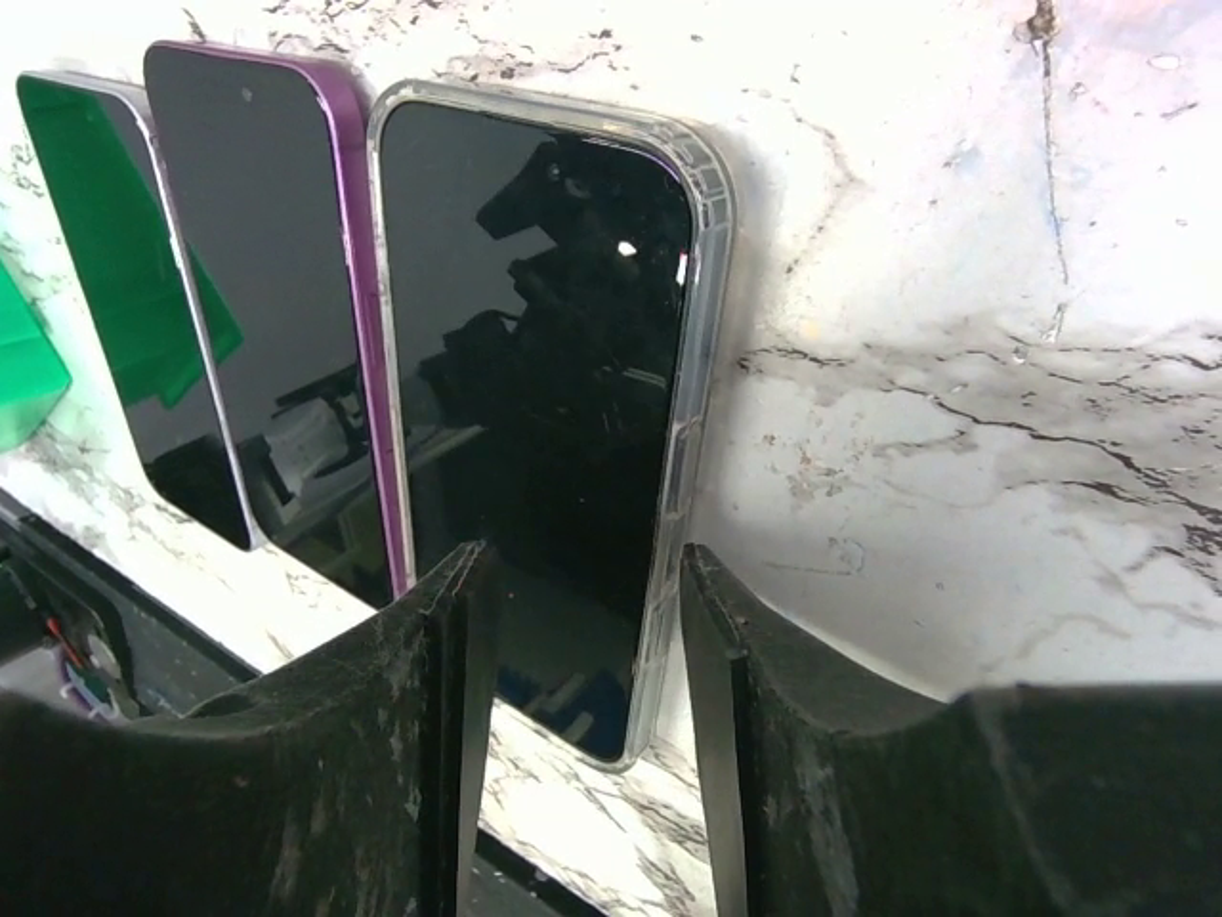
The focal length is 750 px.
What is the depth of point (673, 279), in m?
0.118
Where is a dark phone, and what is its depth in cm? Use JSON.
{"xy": [86, 123], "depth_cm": 20.0}
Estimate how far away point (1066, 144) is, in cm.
9.3
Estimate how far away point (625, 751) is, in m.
0.179
